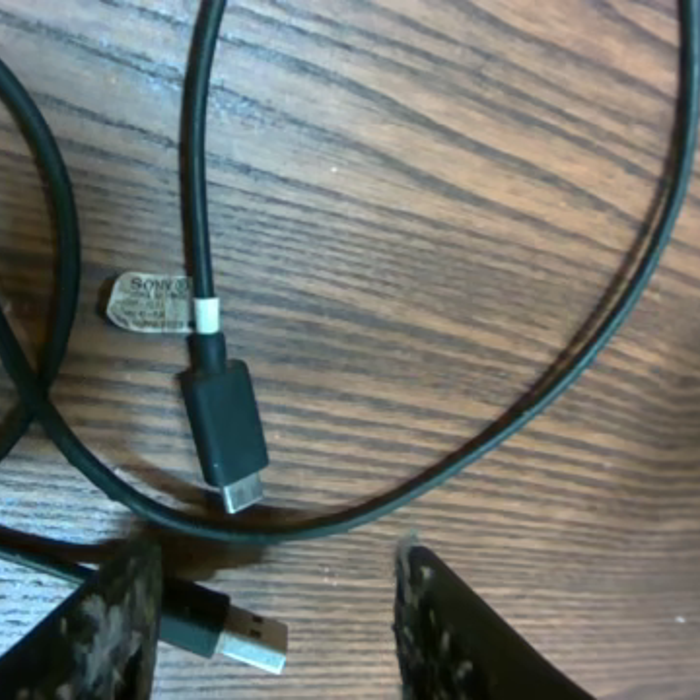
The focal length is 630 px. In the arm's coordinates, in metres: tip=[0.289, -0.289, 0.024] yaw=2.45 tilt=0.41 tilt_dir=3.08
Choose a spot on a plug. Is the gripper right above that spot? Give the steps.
Plug: pixel (218, 395)
Where the gripper would land: (238, 506)
Gap right in the image ≈ -0.003 m
Gap up in the image ≈ 0.022 m
Image right, in the arm's axes = (cos(yaw), sin(yaw)) = (cos(2.45), sin(2.45)) = (-0.770, 0.638)
Image up, in the arm's axes = (-sin(yaw), cos(yaw)) = (-0.638, -0.770)
Move = gap right · image right + gap up · image up = -0.003 · (-0.770, 0.638) + 0.022 · (-0.638, -0.770) = (-0.012, -0.019) m
Goal = tip + move = (0.289, -0.289) + (-0.012, -0.019) = (0.277, -0.308) m
Distance to move = √((-0.012)² + (-0.019)²) = 0.022 m
Lined up (within 0.02 m)? 0.022 ≥ 0.02, so no
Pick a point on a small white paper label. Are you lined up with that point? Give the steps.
Small white paper label: pixel (150, 300)
Where the gripper would land: (238, 506)
Gap right in the image ≈ -0.014 m
Gap up in the image ≈ 0.039 m
Image right, in the arm's axes = (cos(yaw), sin(yaw)) = (cos(2.45), sin(2.45)) = (-0.770, 0.638)
Image up, in the arm's axes = (-sin(yaw), cos(yaw)) = (-0.638, -0.770)
Move = gap right · image right + gap up · image up = -0.014 · (-0.770, 0.638) + 0.039 · (-0.638, -0.770) = (-0.014, -0.039) m
Goal = tip + move = (0.289, -0.289) + (-0.014, -0.039) = (0.275, -0.328) m
Distance to move = √((-0.014)² + (-0.039)²) = 0.041 m
Lined up (within 0.02 m)? 0.041 ≥ 0.02, so no
